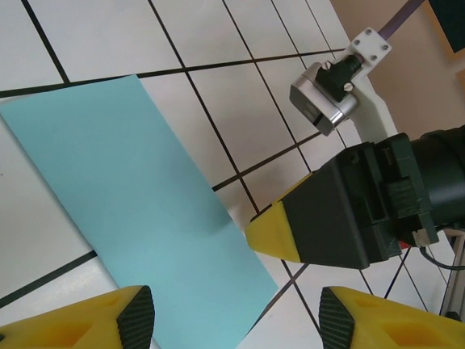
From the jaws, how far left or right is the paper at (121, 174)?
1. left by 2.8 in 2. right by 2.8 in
1

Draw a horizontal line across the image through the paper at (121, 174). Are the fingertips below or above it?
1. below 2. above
1

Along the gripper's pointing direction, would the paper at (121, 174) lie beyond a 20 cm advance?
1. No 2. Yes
1

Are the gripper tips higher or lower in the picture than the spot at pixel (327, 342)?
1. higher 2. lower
1

